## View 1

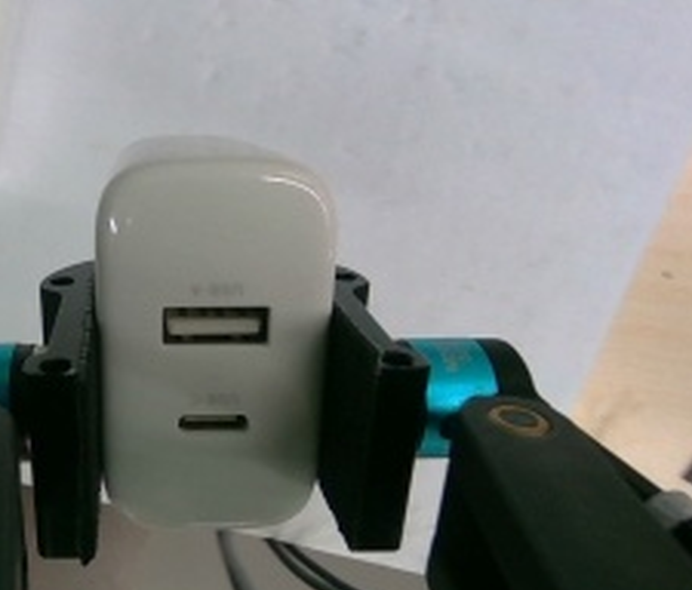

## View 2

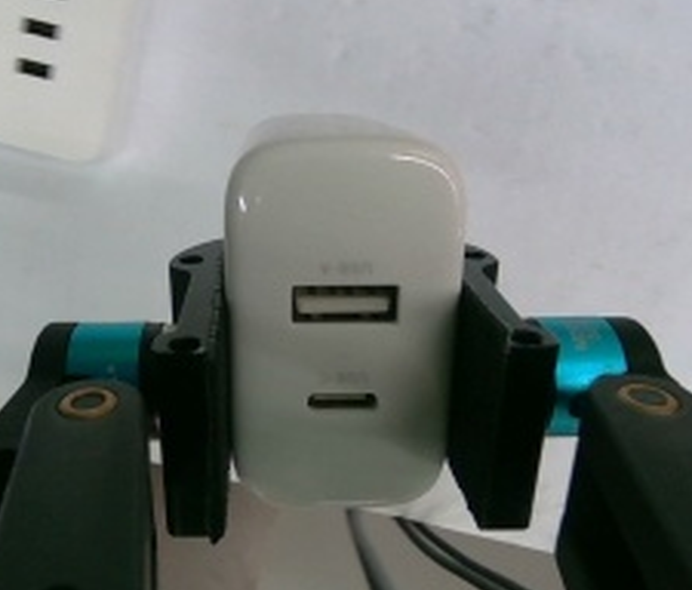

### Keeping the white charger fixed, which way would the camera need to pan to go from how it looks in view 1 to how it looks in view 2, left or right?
Left

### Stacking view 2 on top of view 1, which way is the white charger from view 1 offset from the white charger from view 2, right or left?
Left

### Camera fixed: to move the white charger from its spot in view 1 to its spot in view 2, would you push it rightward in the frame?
Yes

